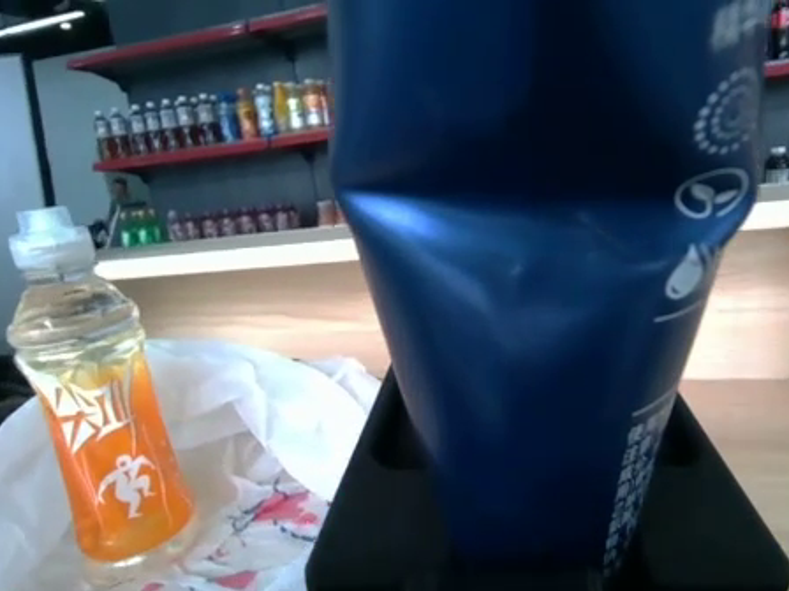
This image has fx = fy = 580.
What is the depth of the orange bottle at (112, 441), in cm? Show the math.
Physical span ≈ 22.9 cm
Edge pixels: (34, 211), (155, 566)
Apparent span = sqrt((155 - 34)^2 + (566 - 211)^2) = 375 px
Distance from the camera = focal length * physical span / apparent span = 580 * 22.9 / 375 = 35.4 cm
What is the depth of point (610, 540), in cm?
6.9
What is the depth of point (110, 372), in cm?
34.3
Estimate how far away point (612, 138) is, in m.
0.048
